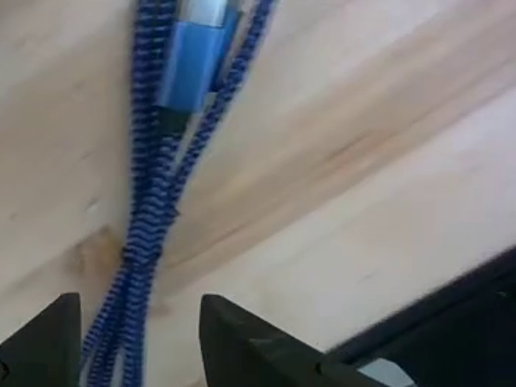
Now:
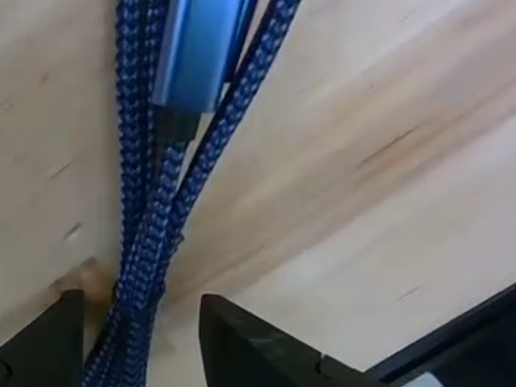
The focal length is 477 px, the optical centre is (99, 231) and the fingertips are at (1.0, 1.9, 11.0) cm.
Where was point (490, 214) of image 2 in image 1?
[428, 211]
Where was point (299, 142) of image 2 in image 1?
[272, 142]
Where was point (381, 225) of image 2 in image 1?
[340, 214]
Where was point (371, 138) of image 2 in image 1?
[331, 142]
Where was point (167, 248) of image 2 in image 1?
[164, 224]
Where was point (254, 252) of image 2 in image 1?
[236, 230]
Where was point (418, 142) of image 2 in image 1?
[365, 148]
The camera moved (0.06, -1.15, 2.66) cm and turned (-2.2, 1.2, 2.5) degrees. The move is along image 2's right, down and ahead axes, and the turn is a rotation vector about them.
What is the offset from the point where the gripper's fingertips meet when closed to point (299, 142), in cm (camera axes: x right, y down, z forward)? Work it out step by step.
In image 1: (272, 142)
Lens distortion: small
Corrected for the turn = (272, 142) rotated by (2.2, -1.2, -2.5) degrees = (258, 116)
Parallax in x = 258 - 299 = -41 px
Pixels from centre = 258 - 99 = 159 px
Depth = (focal length * move right - pixels from centre * move ahead) / parallax = (477 * 0.06 - 159 * 2.66) / (-41) = (28.62 - 422.94) / (-41) = -394.32 / (-41) = 9.6 cm
Right of the camera = (x - centre x) * depth / focal length = (299 - 99) * 9.6 / 477 = 4.0 cm
Down from the camera = (y - centre y) * depth / focal length = (142 - 231) * 9.6 / 477 = -1.8 cm
Offset = (right, down, depth) - fingertips = (4.0, -1.8, 9.6) - (1.0, 1.9, 11.0) = (3.0, -3.7, -1.4) cm
Between the fingers? no
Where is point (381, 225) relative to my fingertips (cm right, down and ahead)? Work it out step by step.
In image 1: (340, 214)
Lens distortion: small
Corrected for the turn = (340, 214) rotated by (2.2, -1.2, -2.5) degrees = (327, 186)
Parallax in x = 327 - 381 = -54 px
Pixels from centre = 327 - 99 = 228 px
Depth = (focal length * move right - pixels from centre * move ahead) / parallax = (477 * 0.06 - 228 * 2.66) / (-54) = (28.62 - 606.48) / (-54) = -577.86 / (-54) = 10.7 cm
Right of the camera = (x - centre x) * depth / focal length = (381 - 99) * 10.7 / 477 = 6.3 cm
Down from the camera = (y - centre y) * depth / focal length = (225 - 231) * 10.7 / 477 = -0.1 cm
Offset = (right, down, depth) - fingertips = (6.3, -0.1, 10.7) - (1.0, 1.9, 11.0) = (5.3, -2.0, -0.3) cm
Between the fingers? no
